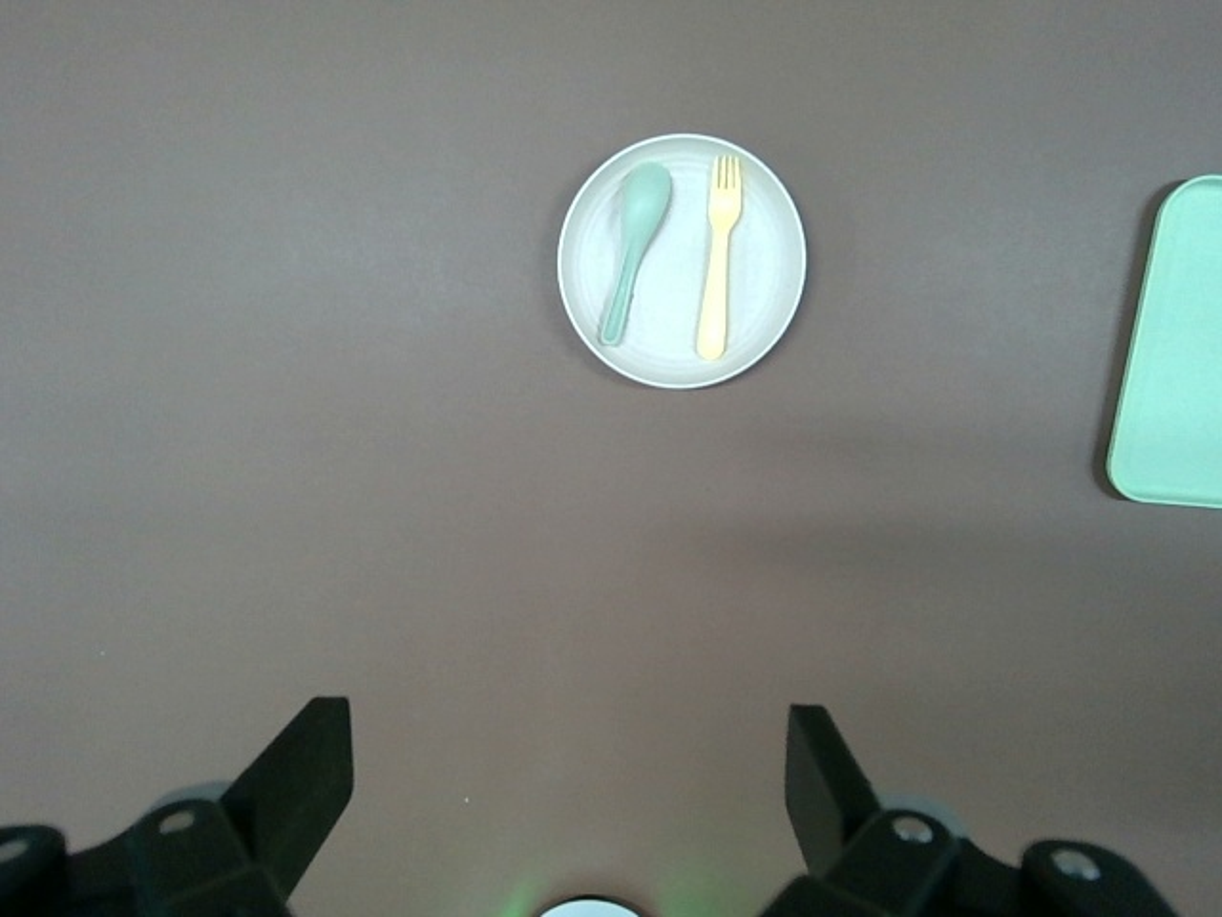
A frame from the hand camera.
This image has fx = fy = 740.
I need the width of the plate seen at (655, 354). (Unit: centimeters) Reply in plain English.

Maybe 20.0cm.

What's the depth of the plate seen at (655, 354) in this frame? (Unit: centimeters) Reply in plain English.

The camera is 62.6cm from the plate seen at (655, 354).

